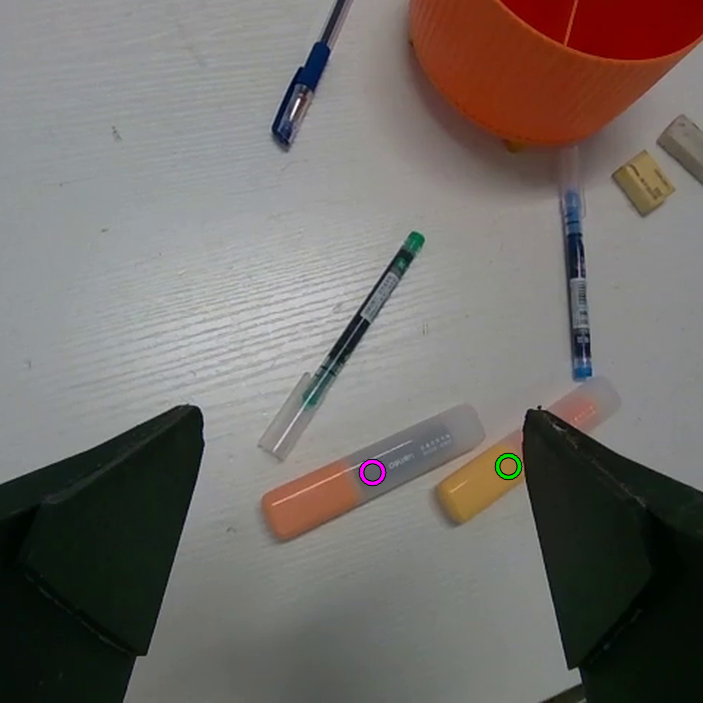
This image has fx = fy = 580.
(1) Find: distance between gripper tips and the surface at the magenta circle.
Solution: 141 mm
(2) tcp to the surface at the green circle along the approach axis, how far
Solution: 62 mm
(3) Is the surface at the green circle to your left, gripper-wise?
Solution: no
